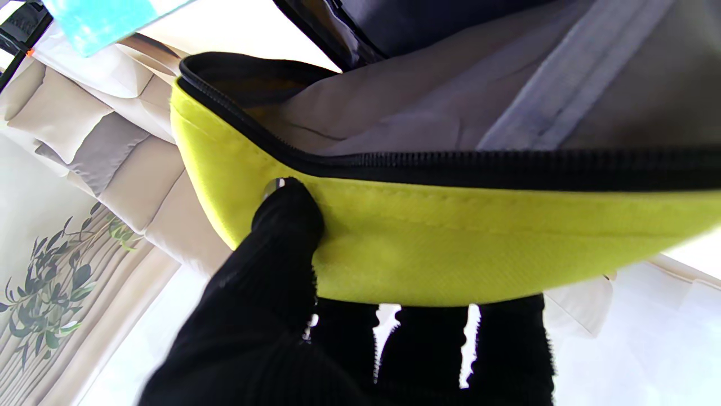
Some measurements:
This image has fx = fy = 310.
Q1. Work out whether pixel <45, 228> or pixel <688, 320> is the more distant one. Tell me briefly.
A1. My answer is pixel <45, 228>.

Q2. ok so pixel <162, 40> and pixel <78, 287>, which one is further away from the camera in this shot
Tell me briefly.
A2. My answer is pixel <162, 40>.

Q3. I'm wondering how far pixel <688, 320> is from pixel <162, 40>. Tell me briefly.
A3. Roughly 111.4cm in a straight line.

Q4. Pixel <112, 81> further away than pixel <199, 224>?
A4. Yes.

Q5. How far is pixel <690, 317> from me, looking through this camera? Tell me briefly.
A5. It's 45.6cm away.

